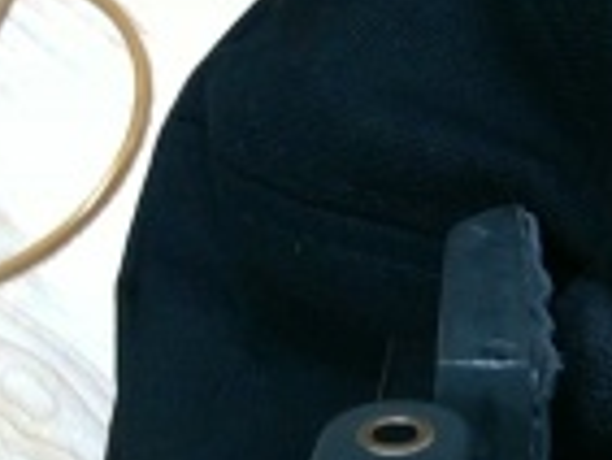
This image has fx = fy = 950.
The photo places point (579, 175) at a depth of 102 millimeters.
Measured point to point, point (579, 175) and point (510, 379) are 35 millimeters apart.
The range offset of point (596, 206) beyond point (510, 379) is 22 millimeters.
In this image, the depth of point (245, 149) is roughly 141 millimeters.
